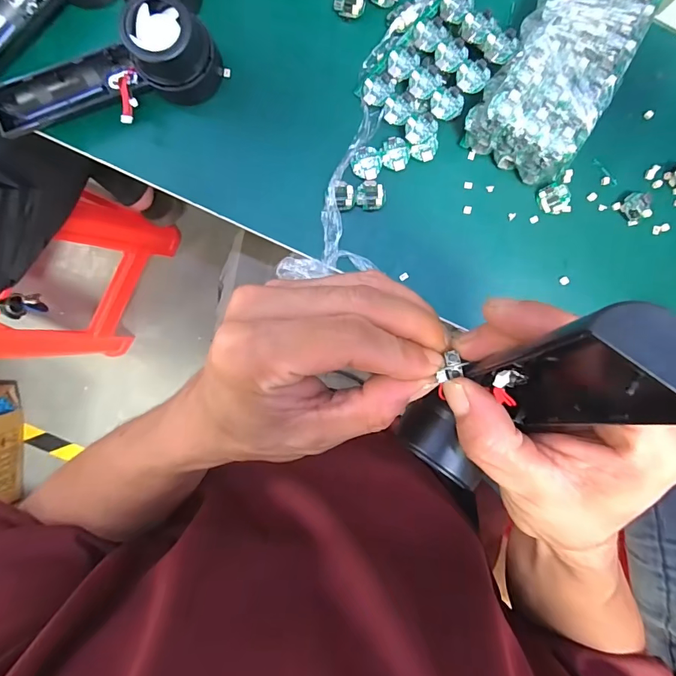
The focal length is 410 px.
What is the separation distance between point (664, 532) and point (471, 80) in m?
0.565

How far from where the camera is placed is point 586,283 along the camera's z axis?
1.039ft

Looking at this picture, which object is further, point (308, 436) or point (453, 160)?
point (453, 160)

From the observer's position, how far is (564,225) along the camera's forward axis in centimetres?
31.0

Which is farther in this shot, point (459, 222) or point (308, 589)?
point (459, 222)

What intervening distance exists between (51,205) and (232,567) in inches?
21.56

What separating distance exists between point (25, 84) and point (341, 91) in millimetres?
231

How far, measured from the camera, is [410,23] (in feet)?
0.936

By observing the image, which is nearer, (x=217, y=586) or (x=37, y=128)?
(x=217, y=586)

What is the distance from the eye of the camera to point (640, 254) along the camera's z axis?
312 millimetres

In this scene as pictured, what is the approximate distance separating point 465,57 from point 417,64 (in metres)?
0.036

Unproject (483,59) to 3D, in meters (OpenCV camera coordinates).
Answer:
(0.109, -0.207, 0.274)

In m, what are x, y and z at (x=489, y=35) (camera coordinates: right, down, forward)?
(0.112, -0.223, 0.269)

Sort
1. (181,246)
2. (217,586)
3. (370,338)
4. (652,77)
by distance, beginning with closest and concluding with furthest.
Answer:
(370,338) → (217,586) → (652,77) → (181,246)

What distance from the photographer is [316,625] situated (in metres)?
0.213

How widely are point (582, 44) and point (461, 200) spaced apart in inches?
5.27

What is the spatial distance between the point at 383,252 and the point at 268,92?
163mm

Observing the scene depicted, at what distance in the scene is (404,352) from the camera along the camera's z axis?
169 millimetres

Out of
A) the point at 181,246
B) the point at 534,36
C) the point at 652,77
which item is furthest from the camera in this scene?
the point at 181,246

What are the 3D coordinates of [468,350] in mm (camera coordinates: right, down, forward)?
(57, 5, 175)

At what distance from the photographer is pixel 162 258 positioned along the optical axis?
40.06 inches

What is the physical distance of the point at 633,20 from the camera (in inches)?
9.82

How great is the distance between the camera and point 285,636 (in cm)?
20.4
